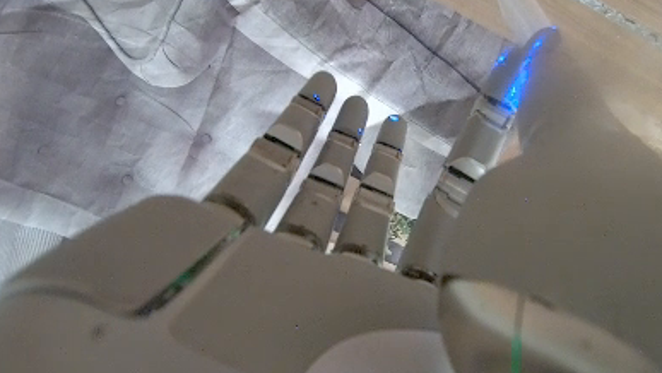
**need distance the point at (329, 0) to the point at (640, 47)
Use meters. Digits only.**
0.339

**Compared to the point at (640, 47), how much farther from the lens is the point at (151, 98) (meters)? Digits only.**
0.248

**Estimate how far from the lens the point at (418, 142) is. Use meters. Digits only.**
0.528

**How far from the camera would you say the point at (212, 53) is (meters)? Digits only.**
0.489

**In this picture, how far from the camera is the point at (437, 36) (meters)? Digits only.**
0.483

**What is the depth value of the point at (329, 0) (meters)? Digits only.**
0.467

**depth from camera for the point at (93, 93)
Use meters. Digits only.**
0.504

